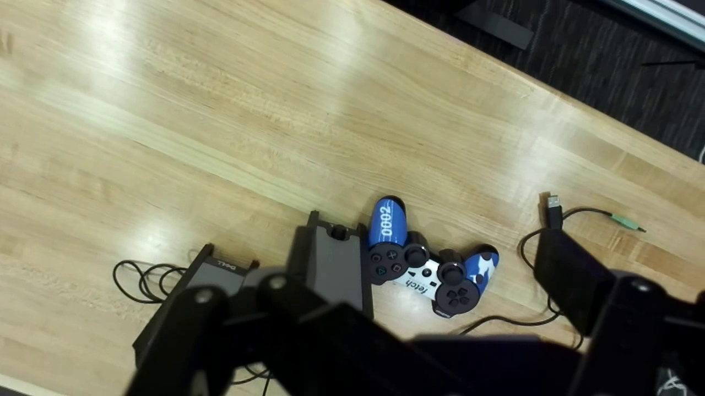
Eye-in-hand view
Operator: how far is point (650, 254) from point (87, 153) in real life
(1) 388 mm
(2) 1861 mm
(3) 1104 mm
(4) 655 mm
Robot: 4
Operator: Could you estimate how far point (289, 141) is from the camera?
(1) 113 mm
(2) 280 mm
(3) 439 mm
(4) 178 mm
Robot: 3
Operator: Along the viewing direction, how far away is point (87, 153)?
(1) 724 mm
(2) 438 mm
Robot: 2
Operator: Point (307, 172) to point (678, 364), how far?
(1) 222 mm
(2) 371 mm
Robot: 2
